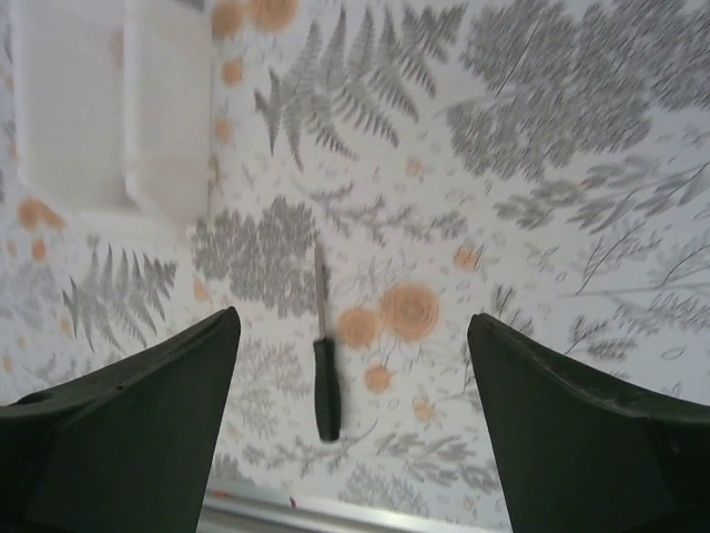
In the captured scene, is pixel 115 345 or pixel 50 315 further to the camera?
pixel 50 315

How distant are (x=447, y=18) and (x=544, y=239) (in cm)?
14.6

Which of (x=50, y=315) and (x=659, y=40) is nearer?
(x=659, y=40)

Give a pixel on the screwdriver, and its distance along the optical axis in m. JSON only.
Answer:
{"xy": [324, 372], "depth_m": 0.311}

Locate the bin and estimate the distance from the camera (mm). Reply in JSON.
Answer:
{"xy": [168, 167], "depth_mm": 295}

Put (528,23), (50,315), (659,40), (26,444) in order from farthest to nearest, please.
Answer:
(50,315)
(528,23)
(659,40)
(26,444)

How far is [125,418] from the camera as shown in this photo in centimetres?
7.9

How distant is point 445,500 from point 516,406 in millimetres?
235

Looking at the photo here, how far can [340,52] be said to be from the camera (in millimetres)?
293

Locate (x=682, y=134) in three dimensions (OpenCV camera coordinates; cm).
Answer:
(17.0, -6.8, 22.5)

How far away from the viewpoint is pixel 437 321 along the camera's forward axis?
0.287 metres

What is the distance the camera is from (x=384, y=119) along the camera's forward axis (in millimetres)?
286

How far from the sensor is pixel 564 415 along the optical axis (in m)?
0.080

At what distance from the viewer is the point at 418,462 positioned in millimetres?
303

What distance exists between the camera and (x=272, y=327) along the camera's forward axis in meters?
0.338

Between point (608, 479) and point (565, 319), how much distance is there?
0.209 m

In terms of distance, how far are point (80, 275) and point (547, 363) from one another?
449mm

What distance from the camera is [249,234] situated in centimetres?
33.8

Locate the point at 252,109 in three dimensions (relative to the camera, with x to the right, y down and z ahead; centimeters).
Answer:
(-7.8, -11.6, 32.4)
